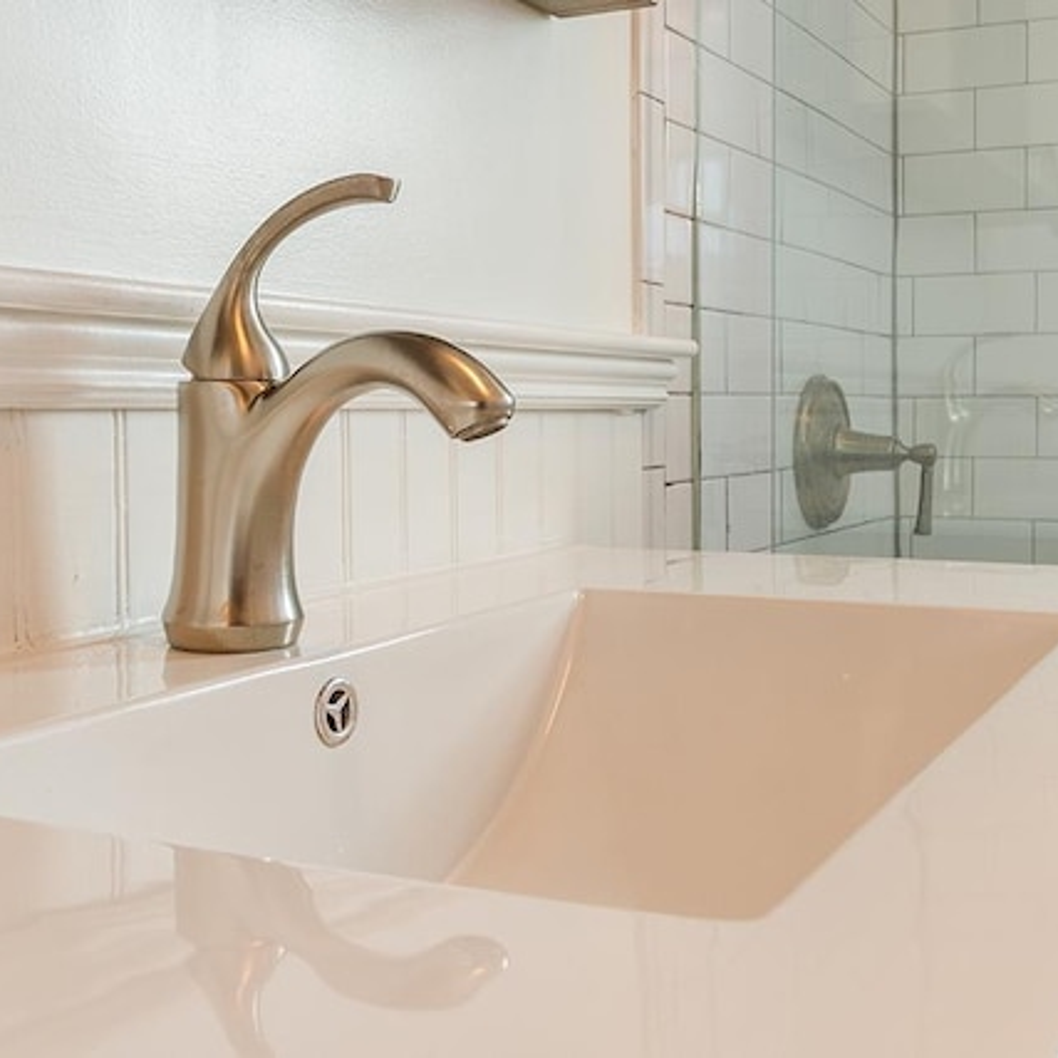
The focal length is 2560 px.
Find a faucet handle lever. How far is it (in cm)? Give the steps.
Location: (236, 293)
Edges: (199, 377), (353, 174)
Size in pixels = sqrt((353 - 199)^2 + (377 - 174)^2) = 255 px
Real size: about 10.0 cm
Distance = focal length * real size / size in pixels = 2560 * 10.0 / 255 = 100.4 cm
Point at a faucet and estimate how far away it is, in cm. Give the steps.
Location: (278, 437)
Edges: (184, 645), (397, 184)
Size in pixels = sqrt((397 - 184)^2 + (645 - 184)^2) = 508 px
Real size: about 19.9 cm
Distance = focal length * real size / size in pixels = 2560 * 19.9 / 508 = 100.3 cm
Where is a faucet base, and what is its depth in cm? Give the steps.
Location: (231, 638)
Edges: (169, 638), (298, 635)
Size in pixels = sqrt((298 - 169)^2 + (638 - 635)^2) = 129 px
Real size: about 5.1 cm
Distance = focal length * real size / size in pixels = 2560 * 5.1 / 129 = 101.2 cm
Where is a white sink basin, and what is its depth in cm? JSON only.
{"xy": [541, 751], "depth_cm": 114.7}
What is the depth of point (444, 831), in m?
1.069
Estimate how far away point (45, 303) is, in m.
1.000
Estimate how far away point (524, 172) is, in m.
1.433
